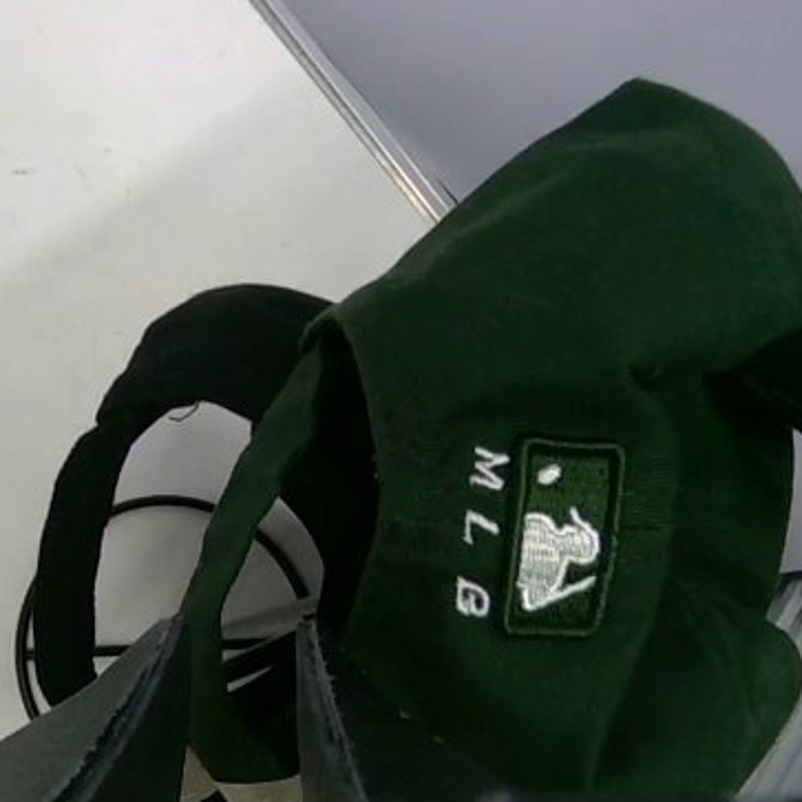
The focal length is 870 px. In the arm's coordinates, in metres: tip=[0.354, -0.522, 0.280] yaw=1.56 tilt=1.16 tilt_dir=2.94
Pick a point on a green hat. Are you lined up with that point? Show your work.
Green hat: pixel (557, 500)
Where the gripper would land if lowered straight down: (30, 695)
Offset right in the picture ≈ 0.049 m
Offset up in the picture ≈ 0.024 m
Picture right, in the arm's axes = (cos(yaw), sin(yaw)) = (cos(1.56), sin(1.56)) = (0.011, 1.000)
Picture up, in the arm's axes = (-sin(yaw), cos(yaw)) = (-1.000, 0.011)
Move = offset right * picture right + offset up * picture up = 0.049 * (0.011, 1.000) + 0.024 * (-1.000, 0.011) = (-0.023, 0.049) m
Goal = tip + move = (0.354, -0.522) + (-0.023, 0.049) = (0.331, -0.473) m
Distance to move = sqrt((-0.023)^2 + 0.049^2) = 0.054 m
Lined up (within 0.02 m)? 0.054 >= 0.02, so no
